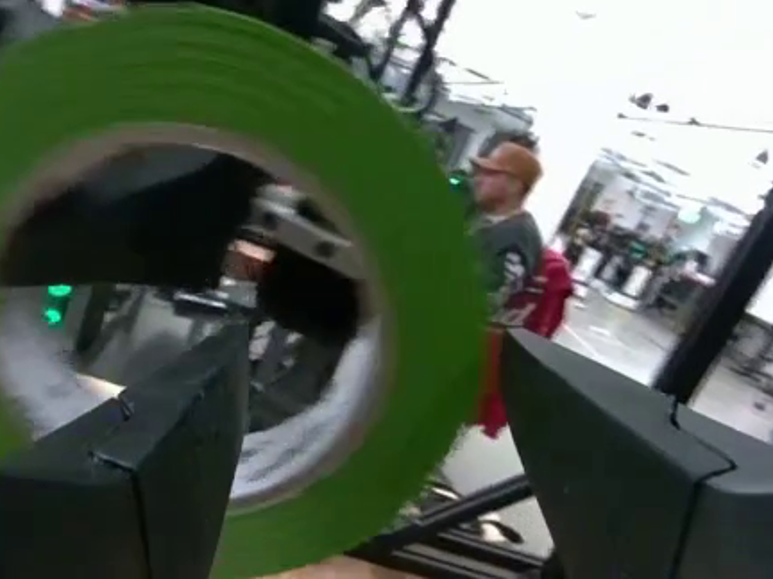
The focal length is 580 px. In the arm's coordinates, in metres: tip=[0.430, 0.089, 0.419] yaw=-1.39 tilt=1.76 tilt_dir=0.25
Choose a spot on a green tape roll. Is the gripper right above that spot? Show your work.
Green tape roll: pixel (190, 67)
Where the gripper would land: (372, 378)
Offset right in the image ≈ -0.048 m
Offset up in the image ≈ -0.010 m, ignoring height (the point only appears above the landing spot because of the viewpoint)
Image right, in the arm's axes = (cos(yaw), sin(yaw)) = (cos(-1.39), sin(-1.39)) = (0.180, -0.984)
Image up, in the arm's axes = (-sin(yaw), cos(yaw)) = (0.984, 0.180)
Move = offset right * image right + offset up * image up = -0.048 * (0.180, -0.984) + (-0.010) * (0.984, 0.180) = (-0.018, 0.045) m
Goal = tip + move = (0.430, 0.089) + (-0.018, 0.045) = (0.412, 0.134) m
Length of the move = sqrt((-0.018)^2 + 0.045^2) = 0.048 m
Lined up (within 0.02 m)? 0.048 >= 0.02, so no
